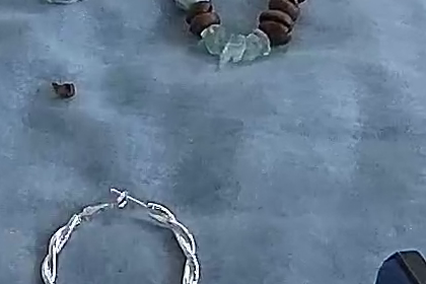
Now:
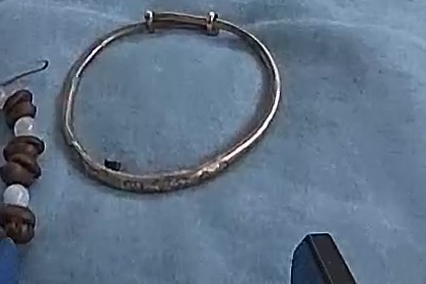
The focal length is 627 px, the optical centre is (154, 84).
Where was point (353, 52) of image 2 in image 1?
out of view
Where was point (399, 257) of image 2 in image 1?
out of view
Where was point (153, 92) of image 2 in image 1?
out of view
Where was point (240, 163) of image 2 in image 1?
out of view
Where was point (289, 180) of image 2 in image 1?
out of view
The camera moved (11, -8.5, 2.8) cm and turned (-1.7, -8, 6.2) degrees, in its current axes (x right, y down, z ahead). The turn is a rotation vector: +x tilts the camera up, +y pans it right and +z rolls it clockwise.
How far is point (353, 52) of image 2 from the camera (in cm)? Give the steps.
Same point in image 1: out of view, so can't triangulate
Depth by eye ≈ 19.2 cm
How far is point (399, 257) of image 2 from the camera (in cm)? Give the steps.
Same point in image 1: out of view, so can't triangulate
Depth by eye ≈ 14.5 cm
